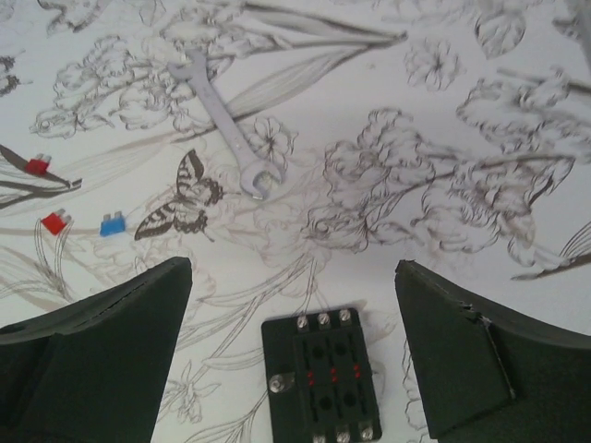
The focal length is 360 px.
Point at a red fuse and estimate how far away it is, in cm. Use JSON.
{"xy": [56, 221], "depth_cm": 30.6}
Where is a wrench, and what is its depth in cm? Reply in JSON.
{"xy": [251, 165], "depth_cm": 30.7}
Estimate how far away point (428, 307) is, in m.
0.114
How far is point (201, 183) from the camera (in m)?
0.310
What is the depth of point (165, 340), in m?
0.121
